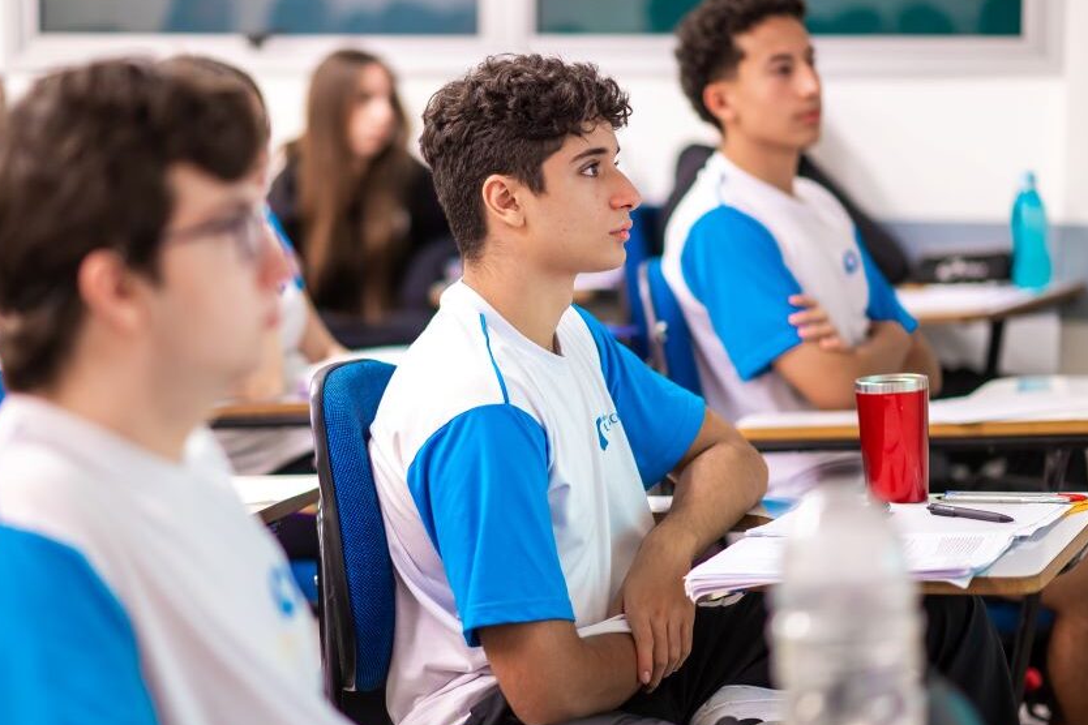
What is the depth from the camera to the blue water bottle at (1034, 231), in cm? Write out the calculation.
Opposite edges: (1029, 171), (1033, 291)
Physical span across the view ≈ 34.8 cm
Span in the image = sqrt((1033 - 1029)^2 + (291 - 171)^2) = 120 px
Focal length ≈ 1640 px
Distance = focal length * physical span / span in the image = 1640 * 34.8 / 120 = 475.6 cm
